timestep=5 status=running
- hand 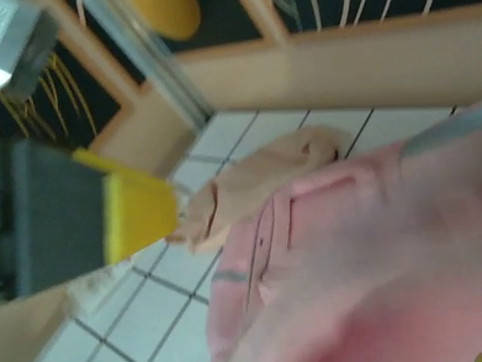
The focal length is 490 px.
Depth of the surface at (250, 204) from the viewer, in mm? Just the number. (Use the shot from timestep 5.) 571
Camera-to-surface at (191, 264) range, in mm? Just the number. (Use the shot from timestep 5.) 608
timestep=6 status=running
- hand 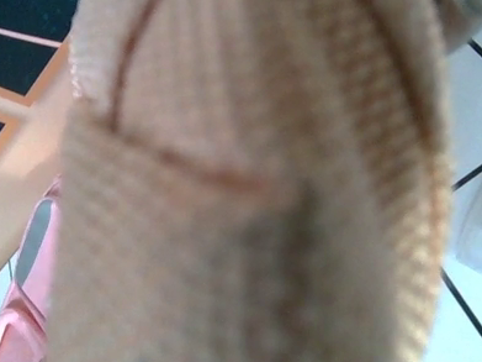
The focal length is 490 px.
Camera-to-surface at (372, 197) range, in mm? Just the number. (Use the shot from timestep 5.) 445
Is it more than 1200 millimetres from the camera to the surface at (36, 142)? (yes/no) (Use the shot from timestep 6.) No
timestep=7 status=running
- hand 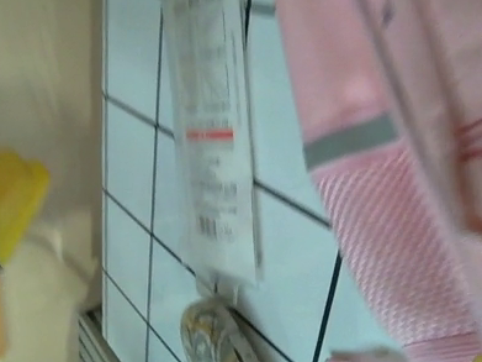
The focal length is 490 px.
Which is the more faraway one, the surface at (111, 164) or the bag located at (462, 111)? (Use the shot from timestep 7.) surface at (111, 164)
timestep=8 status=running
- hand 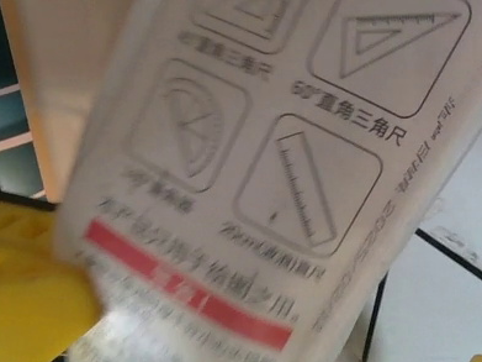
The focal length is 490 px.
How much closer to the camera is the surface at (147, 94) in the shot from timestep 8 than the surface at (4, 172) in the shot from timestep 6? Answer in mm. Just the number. 461
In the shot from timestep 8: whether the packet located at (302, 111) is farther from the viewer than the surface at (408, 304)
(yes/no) No
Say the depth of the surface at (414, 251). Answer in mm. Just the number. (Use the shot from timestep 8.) 210
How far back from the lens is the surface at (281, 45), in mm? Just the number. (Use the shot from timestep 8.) 100
